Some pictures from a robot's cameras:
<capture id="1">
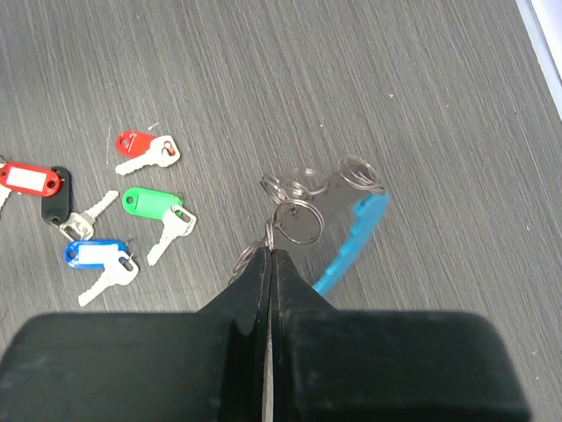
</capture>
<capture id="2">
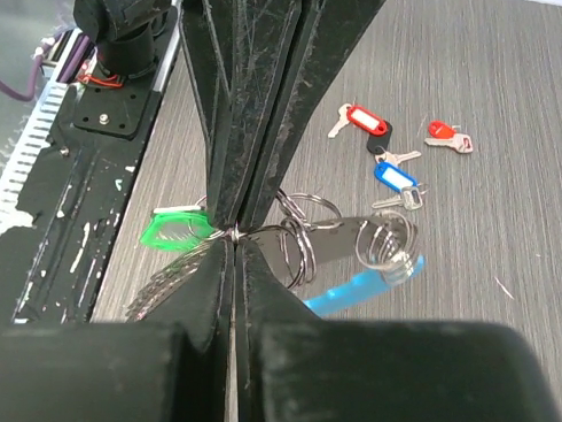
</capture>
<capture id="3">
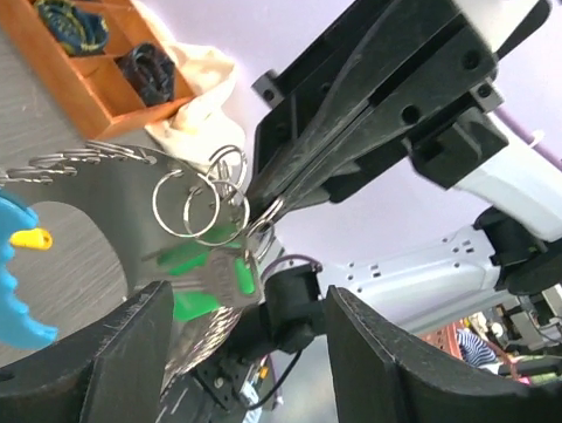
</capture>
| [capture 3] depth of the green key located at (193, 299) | 7.1 in |
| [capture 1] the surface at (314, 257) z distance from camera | 11.5 in |
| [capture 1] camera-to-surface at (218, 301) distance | 3.5 in |
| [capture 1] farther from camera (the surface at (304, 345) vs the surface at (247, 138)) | the surface at (247, 138) |
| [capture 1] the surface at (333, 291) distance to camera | 11.4 in |
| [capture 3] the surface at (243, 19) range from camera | 30.4 in |
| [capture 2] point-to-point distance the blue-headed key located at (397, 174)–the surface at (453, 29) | 9.9 in |
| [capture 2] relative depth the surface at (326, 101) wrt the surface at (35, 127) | 2.7 in |
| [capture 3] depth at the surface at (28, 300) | 15.1 in |
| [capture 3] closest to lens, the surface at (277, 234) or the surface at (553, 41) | the surface at (553, 41) |
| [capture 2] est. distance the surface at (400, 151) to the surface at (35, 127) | 15.5 in |
